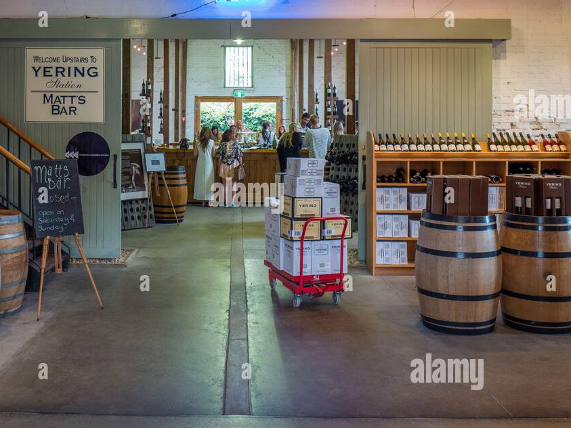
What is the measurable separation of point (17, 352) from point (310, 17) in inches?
217

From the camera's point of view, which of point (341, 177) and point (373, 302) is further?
point (341, 177)

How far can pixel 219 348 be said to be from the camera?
480cm

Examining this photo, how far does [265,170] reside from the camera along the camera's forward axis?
47.6ft

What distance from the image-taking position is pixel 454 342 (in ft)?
16.2

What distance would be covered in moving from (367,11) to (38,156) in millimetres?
4450

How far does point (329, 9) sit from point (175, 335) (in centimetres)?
492

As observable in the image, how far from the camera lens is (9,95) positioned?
7925 mm

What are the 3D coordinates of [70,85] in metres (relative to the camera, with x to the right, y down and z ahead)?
(-2.66, -1.58, 8.00)

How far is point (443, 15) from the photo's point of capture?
8298 mm

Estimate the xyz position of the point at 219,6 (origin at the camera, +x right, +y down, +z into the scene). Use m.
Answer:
(-0.82, -2.57, 8.17)

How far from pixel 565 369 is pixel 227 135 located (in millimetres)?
10201

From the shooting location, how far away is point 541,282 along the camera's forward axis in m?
5.11

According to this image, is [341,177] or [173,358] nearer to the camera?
[173,358]

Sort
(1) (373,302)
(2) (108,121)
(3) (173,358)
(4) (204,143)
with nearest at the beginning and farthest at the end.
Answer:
(3) (173,358)
(1) (373,302)
(2) (108,121)
(4) (204,143)

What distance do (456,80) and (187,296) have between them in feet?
14.3

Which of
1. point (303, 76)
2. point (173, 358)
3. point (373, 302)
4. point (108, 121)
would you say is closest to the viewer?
point (173, 358)

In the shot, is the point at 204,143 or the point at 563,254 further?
the point at 204,143

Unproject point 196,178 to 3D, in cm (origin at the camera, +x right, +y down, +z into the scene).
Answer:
(-197, -78, 1436)

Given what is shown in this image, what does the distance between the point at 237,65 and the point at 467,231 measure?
47.6ft

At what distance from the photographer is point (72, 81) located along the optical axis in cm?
800

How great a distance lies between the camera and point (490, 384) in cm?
412

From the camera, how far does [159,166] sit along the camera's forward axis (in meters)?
11.3
